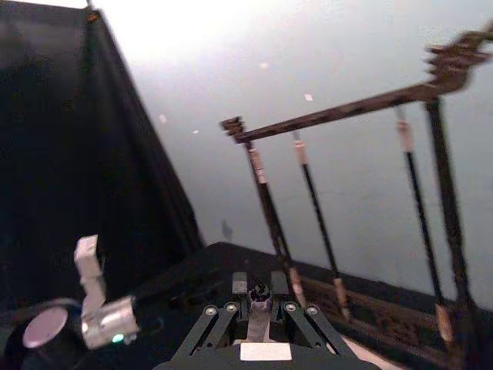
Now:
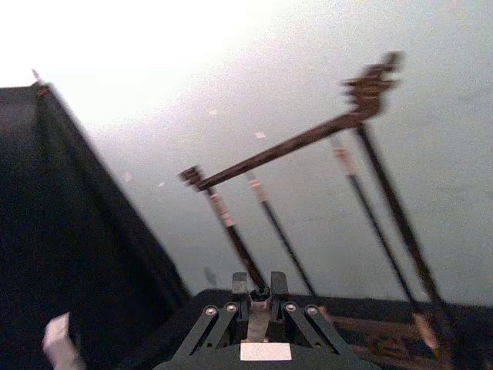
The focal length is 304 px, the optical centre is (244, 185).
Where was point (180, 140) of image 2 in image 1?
[223, 89]
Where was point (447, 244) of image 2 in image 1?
[482, 245]
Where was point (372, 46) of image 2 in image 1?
[462, 14]
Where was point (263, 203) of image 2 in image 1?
[303, 165]
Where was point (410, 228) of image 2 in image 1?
[457, 219]
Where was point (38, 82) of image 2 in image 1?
[89, 6]
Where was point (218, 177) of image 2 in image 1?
[262, 132]
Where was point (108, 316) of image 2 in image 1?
[126, 246]
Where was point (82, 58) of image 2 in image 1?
out of view
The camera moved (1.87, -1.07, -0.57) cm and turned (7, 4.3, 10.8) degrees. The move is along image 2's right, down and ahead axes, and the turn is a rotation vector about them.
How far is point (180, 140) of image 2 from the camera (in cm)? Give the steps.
Match in image 1: (223, 89)
Lens distortion: small
With the camera's turn undone = (223, 89) rotated by (-7, -4.3, -10.8) degrees = (187, 135)
Disparity in x = 187 - 180 = 7 px, too small to triangulate
Estimated depth ≈ 71.8 cm
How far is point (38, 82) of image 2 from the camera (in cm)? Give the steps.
Match in image 1: (89, 6)
Lens distortion: small
With the camera's turn undone = (89, 6) rotated by (-7, -4.3, -10.8) degrees = (41, 79)
Disparity in x = 41 - 38 = 3 px, too small to triangulate
Estimated depth ≈ 102.7 cm
